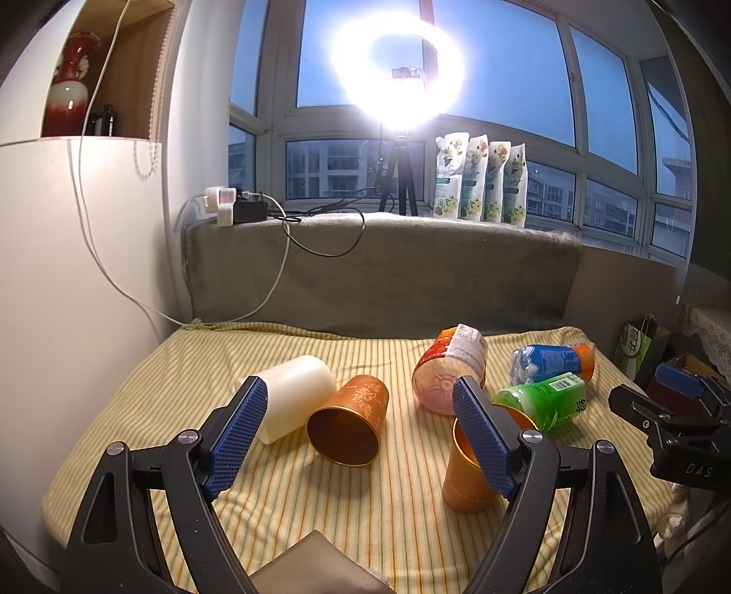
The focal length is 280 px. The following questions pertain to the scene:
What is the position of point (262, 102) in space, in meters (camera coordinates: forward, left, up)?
(0.949, 0.428, 0.886)

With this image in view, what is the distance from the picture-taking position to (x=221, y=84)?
21.63 inches

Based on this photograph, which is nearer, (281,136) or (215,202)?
(215,202)

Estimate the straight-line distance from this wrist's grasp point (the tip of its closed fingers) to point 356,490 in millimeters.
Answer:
158

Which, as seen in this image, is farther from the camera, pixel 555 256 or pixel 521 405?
pixel 555 256

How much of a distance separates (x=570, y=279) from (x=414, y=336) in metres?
0.386

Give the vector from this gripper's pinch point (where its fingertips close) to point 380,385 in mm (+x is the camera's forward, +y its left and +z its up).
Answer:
(163, -22, -53)

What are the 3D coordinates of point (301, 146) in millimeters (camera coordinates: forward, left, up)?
(1126, 269, 720)

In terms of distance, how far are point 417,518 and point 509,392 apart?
153 millimetres

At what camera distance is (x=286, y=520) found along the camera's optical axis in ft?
0.591

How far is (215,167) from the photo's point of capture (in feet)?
2.082

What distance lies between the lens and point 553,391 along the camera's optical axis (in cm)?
24.2

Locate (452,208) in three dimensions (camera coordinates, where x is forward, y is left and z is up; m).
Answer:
(0.625, -0.223, 0.230)

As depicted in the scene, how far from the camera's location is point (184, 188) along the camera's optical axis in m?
0.513

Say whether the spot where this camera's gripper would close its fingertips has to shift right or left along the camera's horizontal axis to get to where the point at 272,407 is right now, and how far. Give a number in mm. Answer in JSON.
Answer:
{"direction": "left", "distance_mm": 82}

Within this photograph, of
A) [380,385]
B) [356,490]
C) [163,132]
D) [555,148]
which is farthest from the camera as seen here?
[555,148]

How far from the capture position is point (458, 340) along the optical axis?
0.315 meters

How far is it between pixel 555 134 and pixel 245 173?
1581mm

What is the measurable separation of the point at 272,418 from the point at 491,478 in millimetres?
219

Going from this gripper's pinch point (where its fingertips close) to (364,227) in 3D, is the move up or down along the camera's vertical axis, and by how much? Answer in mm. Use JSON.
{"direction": "up", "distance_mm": 166}

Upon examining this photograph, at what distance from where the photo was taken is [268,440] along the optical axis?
245mm

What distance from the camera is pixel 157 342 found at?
0.466m

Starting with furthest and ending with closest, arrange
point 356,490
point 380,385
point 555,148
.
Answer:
1. point 555,148
2. point 380,385
3. point 356,490

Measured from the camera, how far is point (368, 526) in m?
0.179

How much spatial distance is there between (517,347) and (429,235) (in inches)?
9.99

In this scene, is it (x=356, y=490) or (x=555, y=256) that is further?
(x=555, y=256)

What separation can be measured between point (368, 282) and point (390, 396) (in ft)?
0.734
